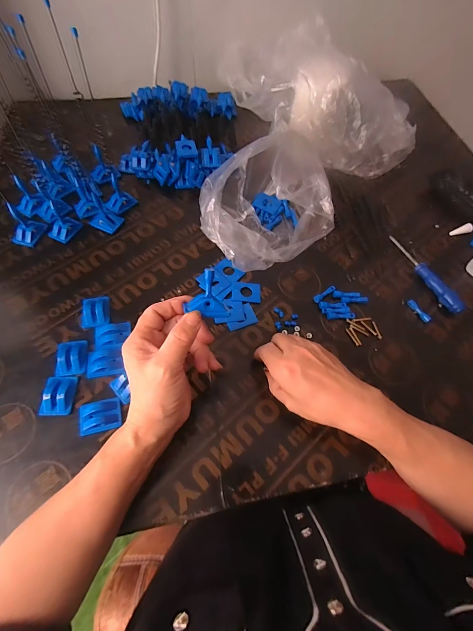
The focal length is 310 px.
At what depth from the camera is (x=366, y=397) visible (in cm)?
30.4

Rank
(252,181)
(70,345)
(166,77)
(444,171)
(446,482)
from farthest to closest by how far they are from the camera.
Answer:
(166,77) > (444,171) > (252,181) > (70,345) > (446,482)

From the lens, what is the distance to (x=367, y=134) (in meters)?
0.514

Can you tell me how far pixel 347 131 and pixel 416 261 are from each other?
0.807ft

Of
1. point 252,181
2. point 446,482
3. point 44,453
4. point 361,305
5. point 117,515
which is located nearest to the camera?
point 117,515

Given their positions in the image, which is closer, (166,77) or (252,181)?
(252,181)

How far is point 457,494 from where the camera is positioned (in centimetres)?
29.8

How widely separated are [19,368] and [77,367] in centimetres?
7.0

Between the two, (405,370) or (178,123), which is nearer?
(405,370)

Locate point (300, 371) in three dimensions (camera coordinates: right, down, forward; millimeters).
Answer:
(65, 57, 313)

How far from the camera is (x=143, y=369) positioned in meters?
0.271

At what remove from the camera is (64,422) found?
1.163 ft

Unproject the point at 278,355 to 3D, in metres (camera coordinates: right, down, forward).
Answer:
(0.045, 0.043, 0.332)

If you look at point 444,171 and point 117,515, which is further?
point 444,171

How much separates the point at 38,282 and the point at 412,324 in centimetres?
53.4

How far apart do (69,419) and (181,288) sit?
0.216 meters

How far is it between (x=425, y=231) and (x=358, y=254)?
0.452ft

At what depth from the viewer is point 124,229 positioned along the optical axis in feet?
1.623

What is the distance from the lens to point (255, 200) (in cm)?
53.3

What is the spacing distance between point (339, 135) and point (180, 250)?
334 mm

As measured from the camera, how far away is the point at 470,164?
0.605 meters

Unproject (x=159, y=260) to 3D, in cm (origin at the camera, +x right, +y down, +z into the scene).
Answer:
(-11.7, -8.4, 46.9)

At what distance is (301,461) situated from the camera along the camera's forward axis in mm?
344
